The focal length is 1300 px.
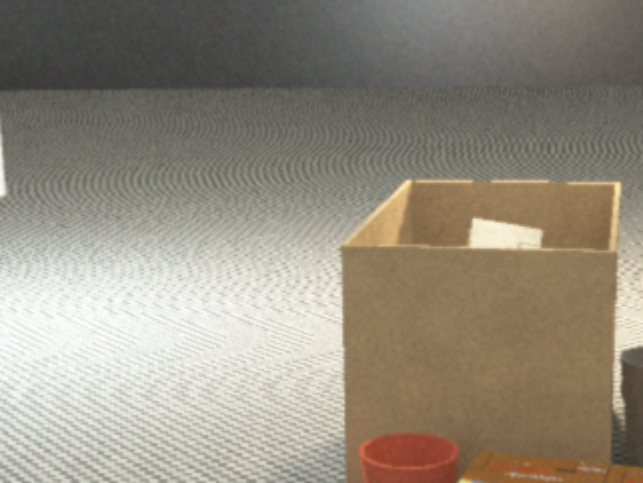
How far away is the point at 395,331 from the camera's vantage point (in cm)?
97.6

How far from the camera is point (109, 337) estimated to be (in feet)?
5.065

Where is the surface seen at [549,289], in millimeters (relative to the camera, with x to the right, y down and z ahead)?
(166, 35, 942)

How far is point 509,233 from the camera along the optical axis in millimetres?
1163

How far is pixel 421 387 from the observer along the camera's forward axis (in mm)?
980

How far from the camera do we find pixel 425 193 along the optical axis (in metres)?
1.251

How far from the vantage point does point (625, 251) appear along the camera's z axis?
1.931 m

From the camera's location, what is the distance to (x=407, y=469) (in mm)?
909

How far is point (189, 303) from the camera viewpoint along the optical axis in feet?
5.554

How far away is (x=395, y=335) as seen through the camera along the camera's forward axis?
0.976m
